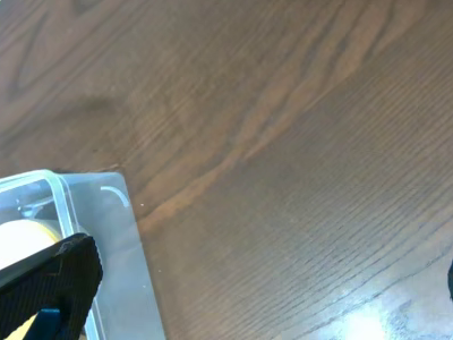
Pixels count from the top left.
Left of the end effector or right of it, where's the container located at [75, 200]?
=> Left.
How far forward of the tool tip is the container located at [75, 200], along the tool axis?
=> 18.2 centimeters.
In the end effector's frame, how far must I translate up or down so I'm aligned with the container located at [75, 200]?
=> Down 10.5 centimeters.
